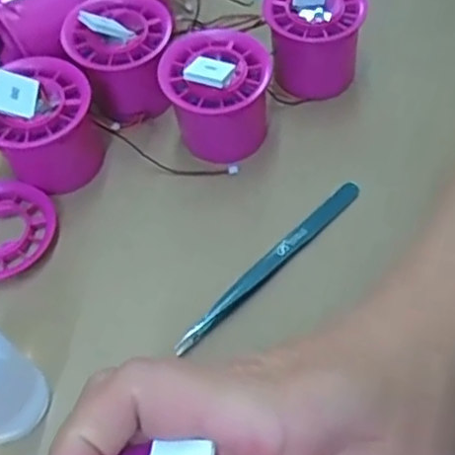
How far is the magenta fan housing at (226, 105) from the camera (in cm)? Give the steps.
Opposite edges: (220, 28), (220, 166)
Actual size across the line of sight ≈ 7.3 cm
Size in the image = 166 − 28 = 138 px
Focal length ≈ 670 px
Distance = focal length × actual size / size in the image = 670 × 7.3 / 138 = 35.4 cm
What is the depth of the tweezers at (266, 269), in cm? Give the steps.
Opposite edges: (174, 353), (356, 185)
Actual size across the line of sight ≈ 12.3 cm
Size in the image = √((356 − 174)² + (353 − 185)²) = 248 px
Distance = focal length × actual size / size in the image = 670 × 12.3 / 248 = 33.2 cm
